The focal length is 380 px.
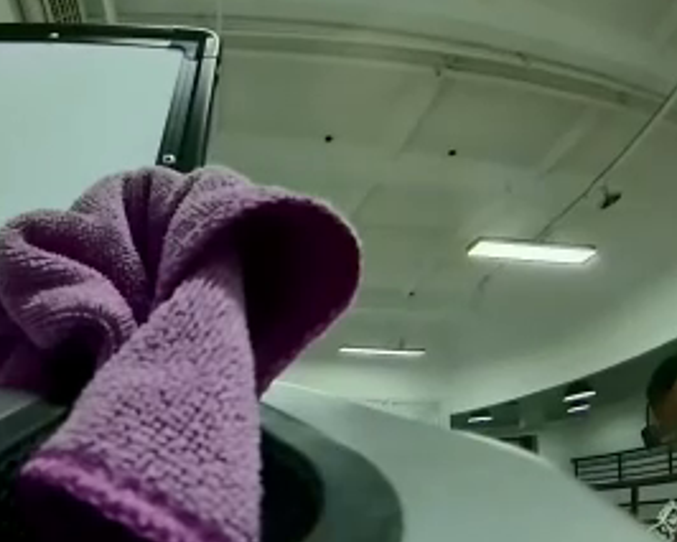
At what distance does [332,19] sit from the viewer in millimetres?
1712

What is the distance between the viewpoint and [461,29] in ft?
6.126

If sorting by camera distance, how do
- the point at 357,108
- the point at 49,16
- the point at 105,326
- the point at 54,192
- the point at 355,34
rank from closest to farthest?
the point at 105,326 → the point at 54,192 → the point at 49,16 → the point at 355,34 → the point at 357,108

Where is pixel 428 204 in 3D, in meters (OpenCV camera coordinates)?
(0.807, -0.557, 3.594)

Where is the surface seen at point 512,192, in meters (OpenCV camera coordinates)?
(1.519, -0.611, 3.472)

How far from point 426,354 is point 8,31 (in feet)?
18.111

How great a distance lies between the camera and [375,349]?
5157 millimetres

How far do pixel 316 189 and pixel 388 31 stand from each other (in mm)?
1645

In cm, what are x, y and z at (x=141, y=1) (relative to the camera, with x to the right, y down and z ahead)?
(-86.4, -133.2, 141.6)

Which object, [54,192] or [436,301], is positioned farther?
[436,301]

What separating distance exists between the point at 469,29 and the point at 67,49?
221.0 cm

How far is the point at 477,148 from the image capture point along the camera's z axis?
2954 mm

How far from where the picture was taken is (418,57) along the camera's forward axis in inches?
77.01

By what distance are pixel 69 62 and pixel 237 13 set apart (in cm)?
186.4

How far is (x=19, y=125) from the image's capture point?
0.119 m

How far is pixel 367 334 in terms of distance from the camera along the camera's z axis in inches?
201.67

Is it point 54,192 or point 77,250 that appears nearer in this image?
point 77,250

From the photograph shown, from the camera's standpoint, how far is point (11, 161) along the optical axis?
4.44 inches

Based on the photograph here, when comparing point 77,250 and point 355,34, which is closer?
point 77,250

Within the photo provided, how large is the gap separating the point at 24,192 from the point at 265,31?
187.6cm

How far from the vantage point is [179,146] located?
15.4cm

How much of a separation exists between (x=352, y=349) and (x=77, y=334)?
5186 mm

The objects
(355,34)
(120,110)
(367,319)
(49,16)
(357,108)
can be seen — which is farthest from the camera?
(367,319)
